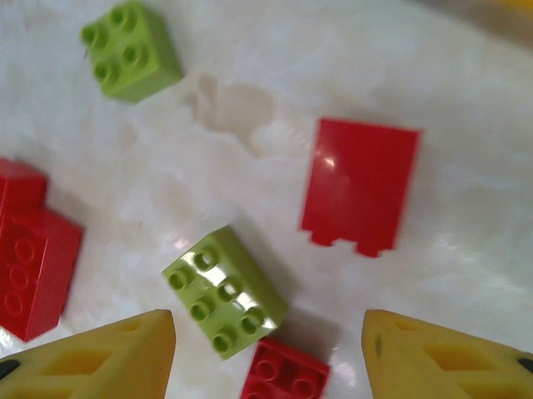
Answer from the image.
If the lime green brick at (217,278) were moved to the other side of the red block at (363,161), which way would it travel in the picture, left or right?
right
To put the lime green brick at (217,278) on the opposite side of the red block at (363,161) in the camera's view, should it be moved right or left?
right
